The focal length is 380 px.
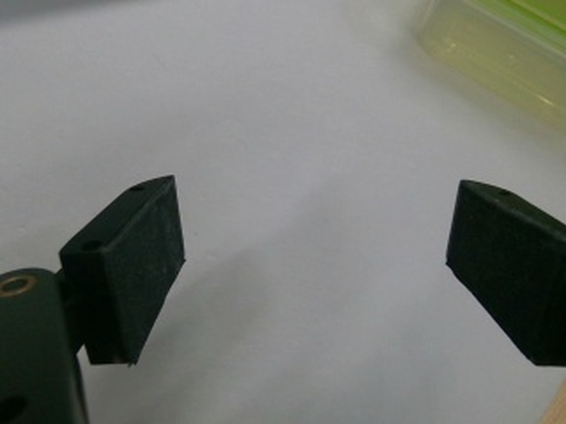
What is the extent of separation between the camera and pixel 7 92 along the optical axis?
0.151 m

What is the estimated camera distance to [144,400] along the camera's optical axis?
0.111 m

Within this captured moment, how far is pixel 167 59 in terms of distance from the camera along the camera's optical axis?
0.598 feet

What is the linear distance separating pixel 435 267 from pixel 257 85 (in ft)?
0.391

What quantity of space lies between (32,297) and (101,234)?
0.015 metres

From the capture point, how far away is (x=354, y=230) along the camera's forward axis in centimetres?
16.0

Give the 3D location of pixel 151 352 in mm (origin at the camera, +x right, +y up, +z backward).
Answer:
(-40, -43, -118)

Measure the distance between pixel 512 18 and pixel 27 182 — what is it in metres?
0.247

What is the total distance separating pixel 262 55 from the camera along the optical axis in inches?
7.91

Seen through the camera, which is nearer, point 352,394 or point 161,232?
point 161,232

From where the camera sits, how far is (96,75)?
0.546 ft

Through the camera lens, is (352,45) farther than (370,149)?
Yes

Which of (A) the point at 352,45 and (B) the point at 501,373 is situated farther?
(A) the point at 352,45

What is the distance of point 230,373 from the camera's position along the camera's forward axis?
4.74 inches

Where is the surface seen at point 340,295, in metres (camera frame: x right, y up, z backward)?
(0.022, -0.032, -0.144)

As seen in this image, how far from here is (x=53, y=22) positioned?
0.176 meters

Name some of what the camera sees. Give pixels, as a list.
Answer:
- container (552, 53)

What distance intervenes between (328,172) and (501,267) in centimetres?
9.5
